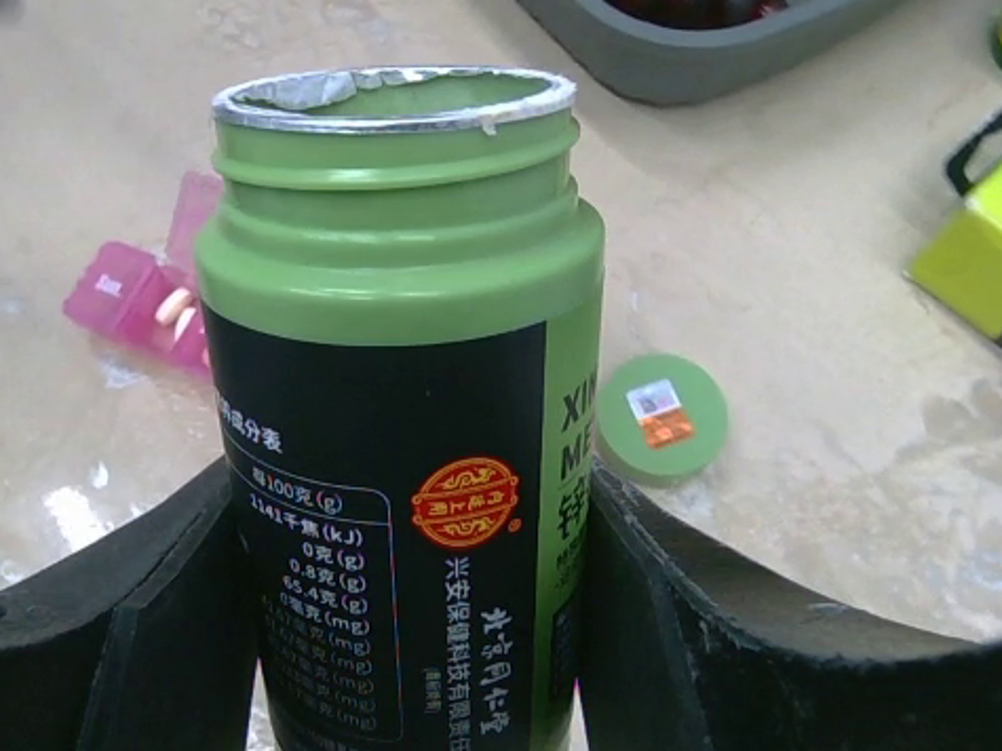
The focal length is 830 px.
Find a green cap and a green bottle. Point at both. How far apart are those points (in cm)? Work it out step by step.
Green cap: pixel (659, 408), depth ≈ 31.8 cm
Green bottle: pixel (397, 254), depth ≈ 8.1 cm
Difference in the image plane ≈ 9.6 cm
Depth difference = 31.8 − 8.1 = 23.7 cm
Straight-line distance = √(difference in the image plane² + depth difference²) = √(9.6² + 23.7²) = 25.6 cm
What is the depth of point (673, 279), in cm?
35.7
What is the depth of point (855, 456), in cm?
32.3
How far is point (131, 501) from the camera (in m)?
0.34
